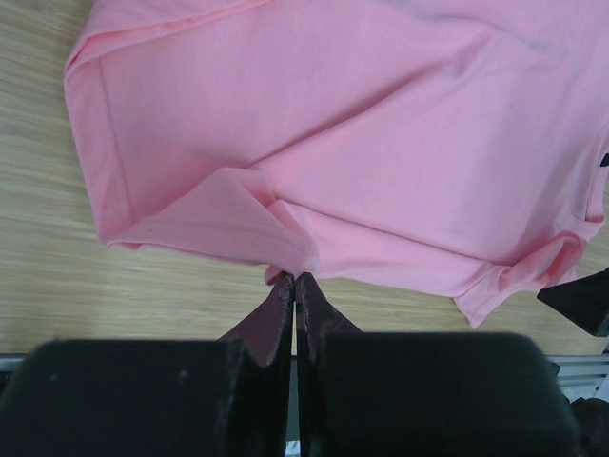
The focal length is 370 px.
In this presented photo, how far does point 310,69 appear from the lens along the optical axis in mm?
268

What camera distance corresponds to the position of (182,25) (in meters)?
0.226

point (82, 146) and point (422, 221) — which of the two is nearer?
point (82, 146)

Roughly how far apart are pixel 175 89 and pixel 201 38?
1.41 inches

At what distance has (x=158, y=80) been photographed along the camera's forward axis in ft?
0.761

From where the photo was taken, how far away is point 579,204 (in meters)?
0.467

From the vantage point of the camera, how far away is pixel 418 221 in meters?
0.366

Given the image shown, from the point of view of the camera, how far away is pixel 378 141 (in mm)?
314

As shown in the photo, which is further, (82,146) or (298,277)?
(82,146)

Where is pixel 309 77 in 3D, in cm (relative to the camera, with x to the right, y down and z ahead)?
(0.3, -11.1, 27.0)

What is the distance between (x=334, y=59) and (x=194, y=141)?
0.387ft

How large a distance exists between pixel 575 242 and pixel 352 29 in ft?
1.240

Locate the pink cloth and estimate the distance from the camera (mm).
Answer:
[381, 143], 316 mm

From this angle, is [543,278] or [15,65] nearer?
[15,65]

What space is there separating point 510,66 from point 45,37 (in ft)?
1.193

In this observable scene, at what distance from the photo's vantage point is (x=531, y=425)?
30mm

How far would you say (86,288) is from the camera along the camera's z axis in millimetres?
261

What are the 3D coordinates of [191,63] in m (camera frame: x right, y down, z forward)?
(-0.072, -0.106, 0.236)
